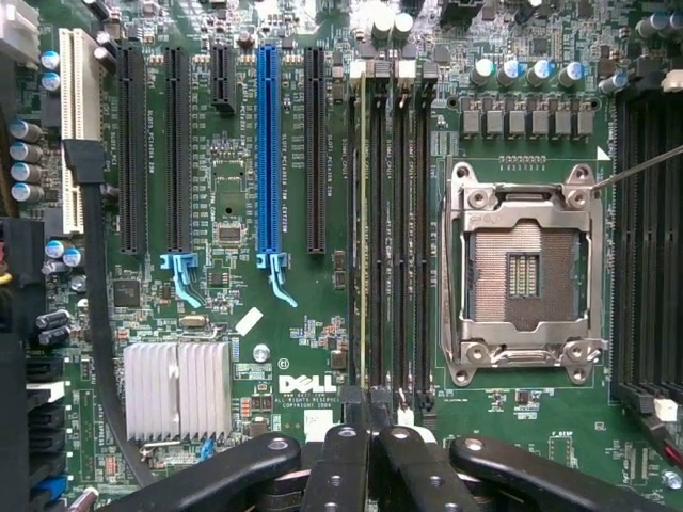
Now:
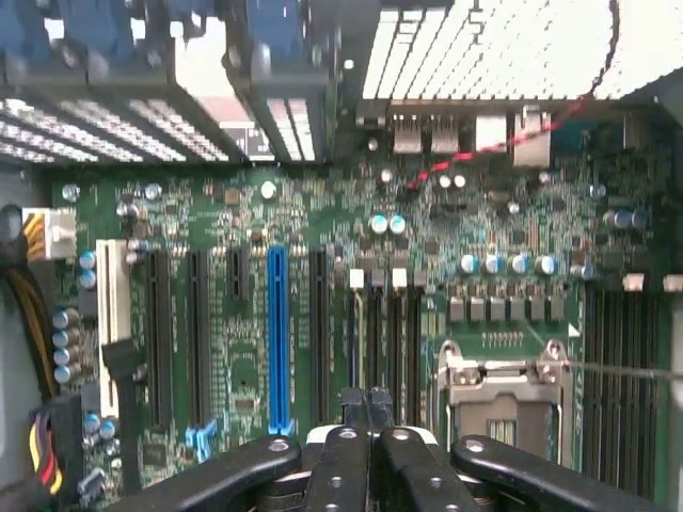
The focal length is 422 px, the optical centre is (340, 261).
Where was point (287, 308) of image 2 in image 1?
[279, 119]
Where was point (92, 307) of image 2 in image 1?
[55, 115]
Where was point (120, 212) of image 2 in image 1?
[88, 3]
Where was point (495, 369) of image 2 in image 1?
[515, 192]
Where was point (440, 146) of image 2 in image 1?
out of view
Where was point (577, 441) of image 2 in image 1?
[608, 281]
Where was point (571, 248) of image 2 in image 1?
[600, 59]
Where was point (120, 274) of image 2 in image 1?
[87, 73]
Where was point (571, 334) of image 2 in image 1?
[600, 158]
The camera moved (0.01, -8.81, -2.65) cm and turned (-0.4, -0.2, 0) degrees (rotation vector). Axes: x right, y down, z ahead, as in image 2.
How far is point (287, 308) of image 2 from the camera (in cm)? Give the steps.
Match in image 1: (279, 119)
Lens distortion: small
Without the rotation = (279, 119) rotated by (0.4, 0.2, 0) degrees = (280, 116)
Shift in y = 116 - 308 = -192 px
Pixels from centre = 116 - 261 = -145 px
Depth = (focal length * move down - pixels from centre * move ahead) / shift = (422 * (-8.81) - (-145) * (-2.65)) / (-192) = (-3717.82 - 384.25) / (-192) = -4102.07 / (-192) = 21.4 cm
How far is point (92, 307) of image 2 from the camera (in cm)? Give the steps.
Match in image 1: (55, 115)
Lens distortion: small
Without the rotation = (55, 115) rotated by (0.4, 0.2, 0) degrees = (56, 112)
Shift in y = 112 - 307 = -195 px
Pixels from centre = 112 - 261 = -149 px
Depth = (focal length * move down - pixels from centre * move ahead) / shift = (422 * (-8.81) - (-149) * (-2.65)) / (-195) = (-3717.82 - 394.85) / (-195) = -4112.67 / (-195) = 21.1 cm
